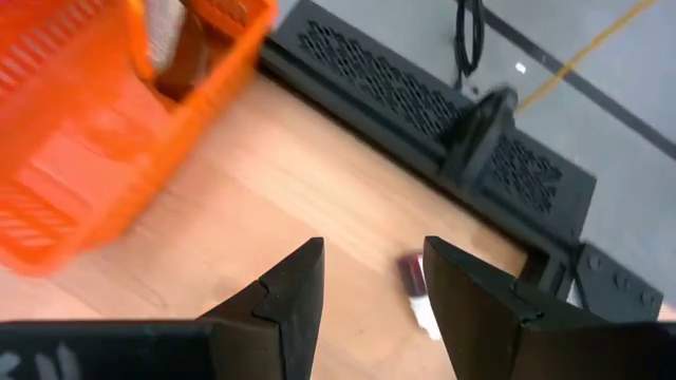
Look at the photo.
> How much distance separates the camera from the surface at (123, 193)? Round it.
~13cm
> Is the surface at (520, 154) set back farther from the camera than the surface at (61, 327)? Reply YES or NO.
YES
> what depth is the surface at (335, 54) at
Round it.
~21cm
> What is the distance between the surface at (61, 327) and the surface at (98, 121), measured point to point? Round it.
~19cm
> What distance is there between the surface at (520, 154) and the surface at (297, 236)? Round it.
~15cm
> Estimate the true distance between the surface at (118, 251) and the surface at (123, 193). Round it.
~6cm
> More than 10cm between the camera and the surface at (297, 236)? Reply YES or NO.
YES
